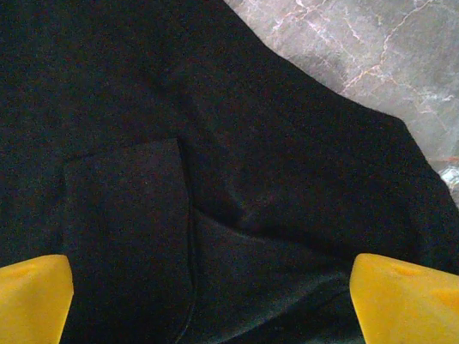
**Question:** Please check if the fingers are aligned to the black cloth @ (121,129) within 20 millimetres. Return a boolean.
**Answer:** false

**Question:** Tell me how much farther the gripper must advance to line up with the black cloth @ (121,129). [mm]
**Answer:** About 89 millimetres along the axis.

